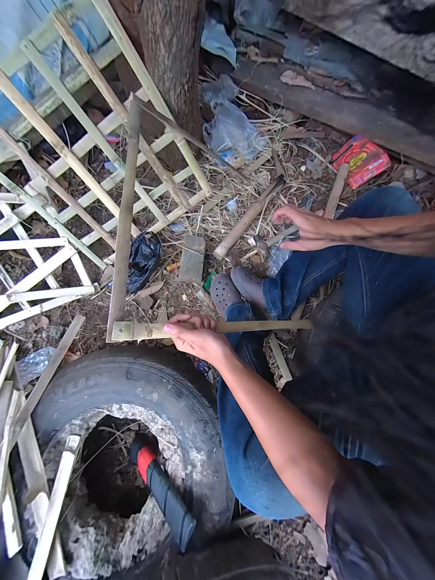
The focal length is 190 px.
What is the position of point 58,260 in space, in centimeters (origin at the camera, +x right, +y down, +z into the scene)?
(-56.4, -10.3, 66.7)

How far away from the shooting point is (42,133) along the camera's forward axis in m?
0.520

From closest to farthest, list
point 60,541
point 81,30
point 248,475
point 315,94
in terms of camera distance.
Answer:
1. point 248,475
2. point 60,541
3. point 81,30
4. point 315,94

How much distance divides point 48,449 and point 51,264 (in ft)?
1.820

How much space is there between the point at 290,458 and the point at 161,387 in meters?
0.308

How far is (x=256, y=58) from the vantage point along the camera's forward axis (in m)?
0.853

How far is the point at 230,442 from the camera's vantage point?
32.5cm

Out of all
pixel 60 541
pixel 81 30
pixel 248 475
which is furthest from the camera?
pixel 81 30

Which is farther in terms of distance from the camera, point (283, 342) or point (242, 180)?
point (242, 180)

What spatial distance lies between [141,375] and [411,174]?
1.243 meters

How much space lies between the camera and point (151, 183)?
2.643ft

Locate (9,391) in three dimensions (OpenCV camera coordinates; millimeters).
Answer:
(-452, 221, 407)

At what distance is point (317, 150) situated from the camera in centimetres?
84.5

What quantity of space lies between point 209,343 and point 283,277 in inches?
16.19

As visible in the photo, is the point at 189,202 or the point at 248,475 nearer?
the point at 248,475

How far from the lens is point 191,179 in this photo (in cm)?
81.0

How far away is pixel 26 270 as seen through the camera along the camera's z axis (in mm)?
745

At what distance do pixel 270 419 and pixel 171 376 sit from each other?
0.275m

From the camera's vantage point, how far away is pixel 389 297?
43.7 cm

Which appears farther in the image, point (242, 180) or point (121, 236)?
point (242, 180)

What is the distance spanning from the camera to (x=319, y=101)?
784 millimetres

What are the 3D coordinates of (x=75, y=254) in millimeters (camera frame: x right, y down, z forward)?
(-511, -128, 675)

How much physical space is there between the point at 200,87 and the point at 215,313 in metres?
0.973
